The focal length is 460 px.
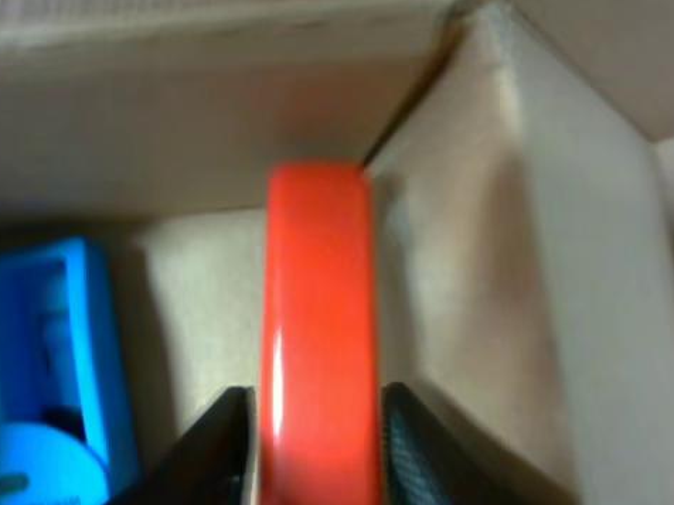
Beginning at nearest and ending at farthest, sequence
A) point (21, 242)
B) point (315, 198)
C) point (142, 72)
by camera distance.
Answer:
point (142, 72) < point (315, 198) < point (21, 242)

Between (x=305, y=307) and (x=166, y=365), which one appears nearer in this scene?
(x=305, y=307)

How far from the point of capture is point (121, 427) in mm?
123

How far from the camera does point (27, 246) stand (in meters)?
0.134

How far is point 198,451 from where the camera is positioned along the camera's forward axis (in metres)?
0.066

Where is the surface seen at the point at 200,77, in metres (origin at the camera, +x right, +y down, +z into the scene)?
(-0.019, -0.025, 0.063)

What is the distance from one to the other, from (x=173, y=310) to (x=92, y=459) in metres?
0.048

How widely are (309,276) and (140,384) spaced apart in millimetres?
92

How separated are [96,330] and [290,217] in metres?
0.075

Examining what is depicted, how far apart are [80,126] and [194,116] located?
0.018 metres

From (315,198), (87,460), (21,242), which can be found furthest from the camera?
(21,242)

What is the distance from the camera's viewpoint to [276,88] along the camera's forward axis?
0.228ft

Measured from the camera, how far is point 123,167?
0.305 ft

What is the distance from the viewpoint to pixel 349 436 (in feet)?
0.243

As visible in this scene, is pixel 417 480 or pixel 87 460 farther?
pixel 87 460

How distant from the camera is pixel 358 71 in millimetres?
69

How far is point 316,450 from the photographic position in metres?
0.073

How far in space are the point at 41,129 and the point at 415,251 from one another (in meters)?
0.074

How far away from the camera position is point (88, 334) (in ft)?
0.391

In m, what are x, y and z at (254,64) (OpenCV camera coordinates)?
(-0.011, -0.026, 0.063)

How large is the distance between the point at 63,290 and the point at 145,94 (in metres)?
0.084

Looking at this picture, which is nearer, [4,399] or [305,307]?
[305,307]

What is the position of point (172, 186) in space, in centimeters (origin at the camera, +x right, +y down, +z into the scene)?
(-4.1, -1.6, 11.1)
